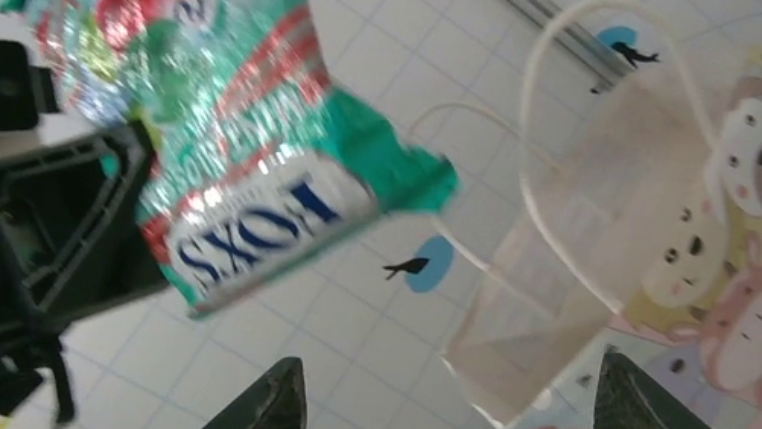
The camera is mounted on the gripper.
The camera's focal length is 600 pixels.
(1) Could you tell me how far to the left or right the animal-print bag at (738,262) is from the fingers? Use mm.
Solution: 114 to the right
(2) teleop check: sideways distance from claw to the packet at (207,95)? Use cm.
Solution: 7.4 to the left
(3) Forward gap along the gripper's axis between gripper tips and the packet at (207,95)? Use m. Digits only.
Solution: 0.101
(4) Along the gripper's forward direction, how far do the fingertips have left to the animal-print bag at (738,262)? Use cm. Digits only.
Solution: 12.5
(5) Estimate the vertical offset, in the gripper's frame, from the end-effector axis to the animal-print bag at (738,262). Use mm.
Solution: 62 down
